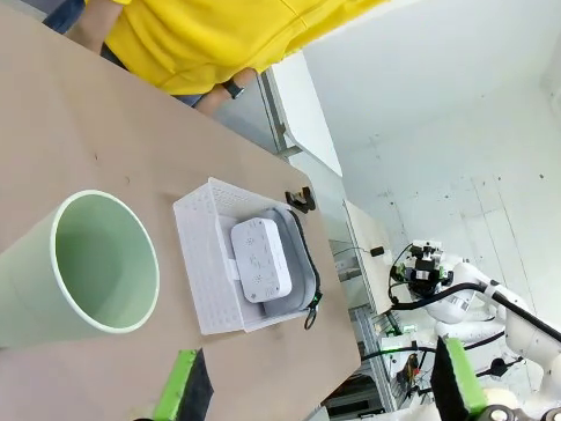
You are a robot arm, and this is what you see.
Straight-line distance, the cup @ (71, 272) to point (544, 73)?
Answer:
approximately 12.9 ft
need distance point (404, 214) to point (91, 120)
Answer:
approximately 11.0 ft
Tell me which of point (552, 19) and the cup @ (71, 272) sits nearer to the lens.
Answer:
the cup @ (71, 272)
What is the true 3D distance from point (552, 19) to point (32, 314)?
Answer:
approximately 10.9 ft
For this image, determine the depth of point (91, 120).
Answer:
approximately 1.6 ft
How much distance separates the camera from point (5, 360)?
Answer:
approximately 0.9 ft
